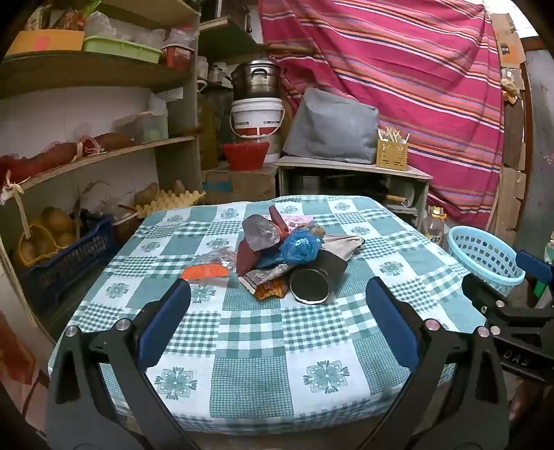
Find a teal checked cloth. Give the pixel, then the depth in cm. Don't guess: give 'N/A' if it isn't shown.
=> x=263, y=339, 22 centimeters
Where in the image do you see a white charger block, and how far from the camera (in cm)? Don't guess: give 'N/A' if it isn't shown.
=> N/A
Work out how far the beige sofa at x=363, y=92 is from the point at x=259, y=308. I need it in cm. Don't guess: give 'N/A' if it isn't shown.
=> N/A
Locate a blue plastic bag with one point. Don't guess: give 'N/A' if it isn't shown.
=> x=300, y=245
How far away does the striped red cloth at x=398, y=87 sit from the point where this was shot? I need it in cm. Don't guess: give 'N/A' if it isn't shown.
=> 95
